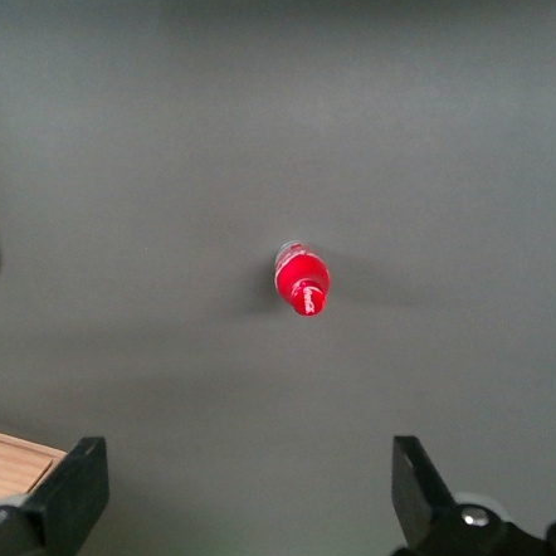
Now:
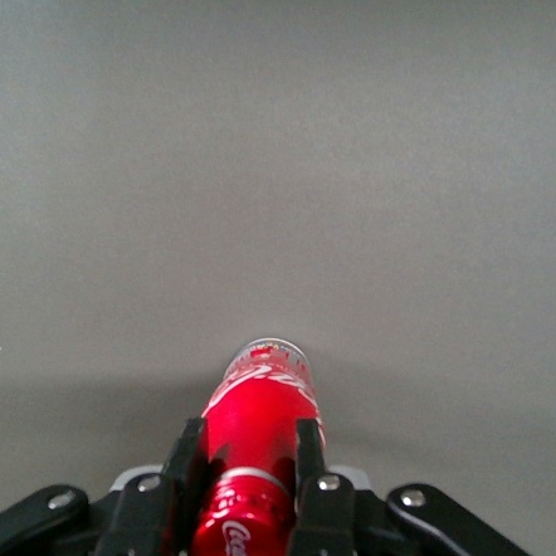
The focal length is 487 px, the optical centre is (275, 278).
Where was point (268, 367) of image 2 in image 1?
[304, 251]
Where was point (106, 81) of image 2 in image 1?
[199, 99]
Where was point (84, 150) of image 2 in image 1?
[188, 139]
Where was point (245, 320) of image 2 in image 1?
[279, 232]
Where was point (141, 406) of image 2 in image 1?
[224, 279]
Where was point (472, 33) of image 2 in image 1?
[402, 72]
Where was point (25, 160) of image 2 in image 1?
[155, 145]
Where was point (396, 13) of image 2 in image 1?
[361, 60]
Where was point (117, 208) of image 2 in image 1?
[208, 172]
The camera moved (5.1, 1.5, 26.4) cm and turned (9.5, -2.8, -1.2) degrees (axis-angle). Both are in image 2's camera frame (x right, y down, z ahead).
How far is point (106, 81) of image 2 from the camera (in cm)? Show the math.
Match in image 1: (199, 99)
Lens distortion: small
Without the rotation = (199, 99) rotated by (-9.5, 2.8, 1.2) degrees = (229, 186)
Parallax in x = 229 - 106 = 123 px
Pixels from centre = 229 - 275 = -46 px
Depth = (focal length × move right - pixels from centre × move ahead) / parallax = (487 × 5.1 - (-46) × 26.4) / 123 = (2483.7 - (-1214.4)) / 123 = 3698.1 / 123 = 30.1 cm
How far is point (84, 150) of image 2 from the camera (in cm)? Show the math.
Match in image 1: (188, 139)
Lens distortion: small
Without the rotation = (188, 139) rotated by (-9.5, 2.8, 1.2) degrees = (217, 222)
Parallax in x = 217 - 84 = 133 px
Pixels from centre = 217 - 275 = -58 px
Depth = (focal length × move right - pixels from centre × move ahead) / parallax = (487 × 5.1 - (-58) × 26.4) / 133 = (2483.7 - (-1531.2)) / 133 = 4014.9 / 133 = 30.2 cm
